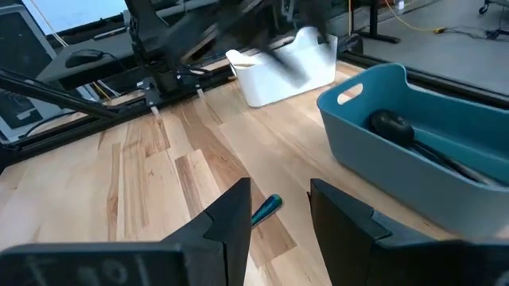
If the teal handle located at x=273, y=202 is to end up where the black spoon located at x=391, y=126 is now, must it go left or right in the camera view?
right
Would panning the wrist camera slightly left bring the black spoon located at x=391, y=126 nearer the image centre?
no
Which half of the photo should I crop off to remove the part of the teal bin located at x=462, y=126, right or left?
right
